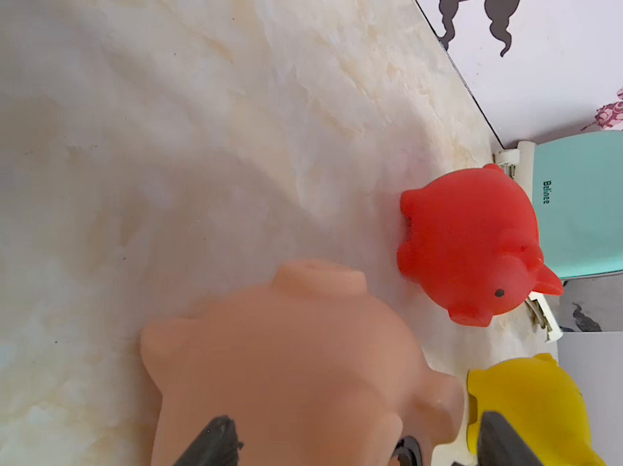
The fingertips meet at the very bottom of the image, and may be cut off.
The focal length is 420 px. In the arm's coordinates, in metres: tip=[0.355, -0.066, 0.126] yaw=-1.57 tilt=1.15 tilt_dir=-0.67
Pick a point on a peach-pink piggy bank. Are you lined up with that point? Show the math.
Peach-pink piggy bank: at (301, 357)
Going straight down, the gripper lands at: (188, 417)
Gap right in the image ≈ 0.012 m
Gap up in the image ≈ 0.016 m
Image right, in the arm's axes = (cos(yaw), sin(yaw)) = (cos(-1.57), sin(-1.57)) = (0.001, -1.000)
Image up, in the arm's axes = (-sin(yaw), cos(yaw)) = (1.000, 0.001)
Move = gap right × image right + gap up × image up = 0.012 × (0.001, -1.000) + 0.016 × (1.000, 0.001) = (0.016, -0.012) m
Goal = tip + move = (0.355, -0.066) + (0.016, -0.012) = (0.371, -0.078) m
Length of the move = √(0.016² + (-0.012)²) = 0.02000 m
Lined up (within 0.02 m)? 0.02000 ≥ 0.02, so no
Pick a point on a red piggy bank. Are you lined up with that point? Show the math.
Red piggy bank: at (469, 253)
Going straight down, the gripper lands at: (188, 417)
Gap right in the image ≈ 0.201 m
Gap up in the image ≈ 0.082 m
Image right, in the arm's axes = (cos(yaw), sin(yaw)) = (cos(-1.57), sin(-1.57)) = (0.001, -1.000)
Image up, in the arm's axes = (-sin(yaw), cos(yaw)) = (1.000, 0.001)
Move = gap right × image right + gap up × image up = 0.201 × (0.001, -1.000) + 0.082 × (1.000, 0.001) = (0.082, -0.201) m
Goal = tip + move = (0.355, -0.066) + (0.082, -0.201) = (0.437, -0.267) m
Length of the move = √(0.082² + (-0.201)²) = 0.217 m
Lined up (within 0.02 m)? 0.217 ≥ 0.02, so no
